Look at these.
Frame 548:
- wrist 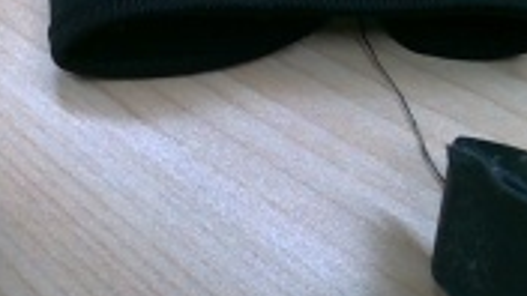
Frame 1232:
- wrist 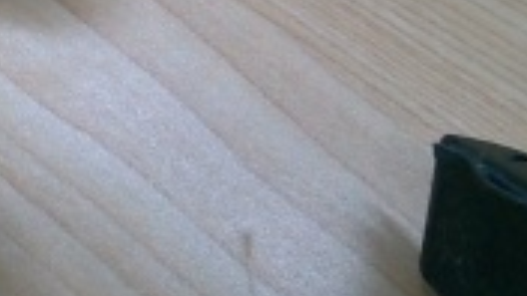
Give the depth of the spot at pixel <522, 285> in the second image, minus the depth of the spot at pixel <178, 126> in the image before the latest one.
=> -0.035 metres
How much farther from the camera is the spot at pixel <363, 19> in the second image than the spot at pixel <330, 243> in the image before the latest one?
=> 0.025 metres
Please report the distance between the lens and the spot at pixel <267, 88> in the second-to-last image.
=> 0.121 metres
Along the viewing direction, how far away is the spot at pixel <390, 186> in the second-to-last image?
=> 0.116 metres
